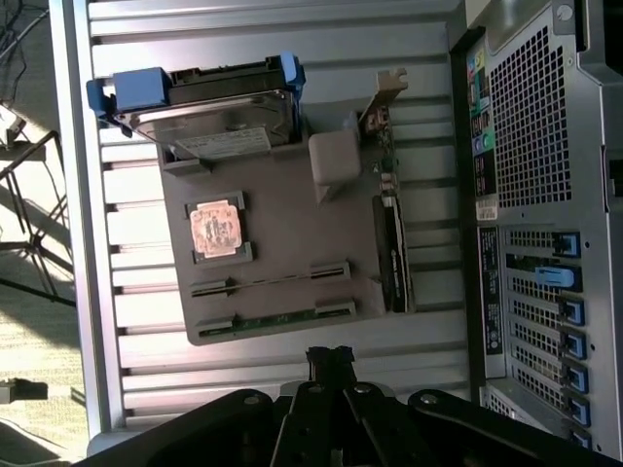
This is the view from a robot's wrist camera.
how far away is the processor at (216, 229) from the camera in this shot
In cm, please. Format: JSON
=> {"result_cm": 34.3}
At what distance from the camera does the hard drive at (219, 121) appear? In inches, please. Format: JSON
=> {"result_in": 9.2}
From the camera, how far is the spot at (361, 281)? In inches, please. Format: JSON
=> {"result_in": 14.1}
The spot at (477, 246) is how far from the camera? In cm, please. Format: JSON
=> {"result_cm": 35.5}
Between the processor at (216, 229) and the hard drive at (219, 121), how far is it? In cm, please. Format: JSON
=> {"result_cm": 13.0}
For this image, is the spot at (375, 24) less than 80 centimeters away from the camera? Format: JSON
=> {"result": true}
